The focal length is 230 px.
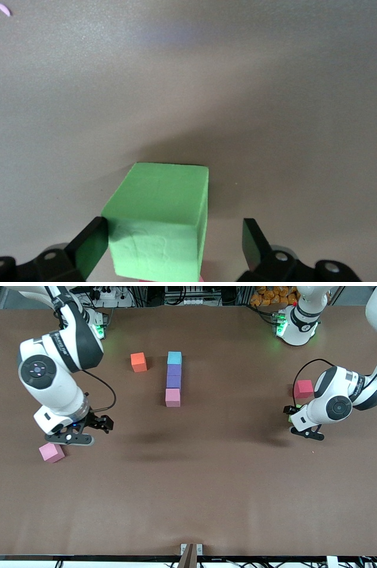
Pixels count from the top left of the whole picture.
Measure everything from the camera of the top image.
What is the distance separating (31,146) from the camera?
0.573 ft

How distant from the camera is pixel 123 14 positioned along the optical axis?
0.134 metres

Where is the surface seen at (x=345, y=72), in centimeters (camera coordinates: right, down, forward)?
(10.3, -4.7, 14.9)

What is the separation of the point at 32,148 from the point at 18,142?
0.43 inches

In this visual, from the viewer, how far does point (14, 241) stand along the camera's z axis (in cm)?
22.4

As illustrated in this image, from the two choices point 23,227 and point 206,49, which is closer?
point 206,49

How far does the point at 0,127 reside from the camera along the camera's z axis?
0.167m

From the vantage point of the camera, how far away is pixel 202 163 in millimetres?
183

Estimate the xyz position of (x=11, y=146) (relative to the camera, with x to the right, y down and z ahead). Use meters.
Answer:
(-0.138, 0.002, 0.174)

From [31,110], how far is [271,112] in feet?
0.560

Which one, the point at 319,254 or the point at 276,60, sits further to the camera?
the point at 319,254

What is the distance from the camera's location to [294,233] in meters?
0.219

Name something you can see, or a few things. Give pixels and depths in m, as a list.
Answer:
- green block [159, 223]: 0.131 m

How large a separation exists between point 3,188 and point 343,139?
0.280 m

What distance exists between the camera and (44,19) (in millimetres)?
135

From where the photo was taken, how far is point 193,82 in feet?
0.499

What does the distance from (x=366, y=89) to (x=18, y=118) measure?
0.246 metres

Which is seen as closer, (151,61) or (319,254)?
(151,61)
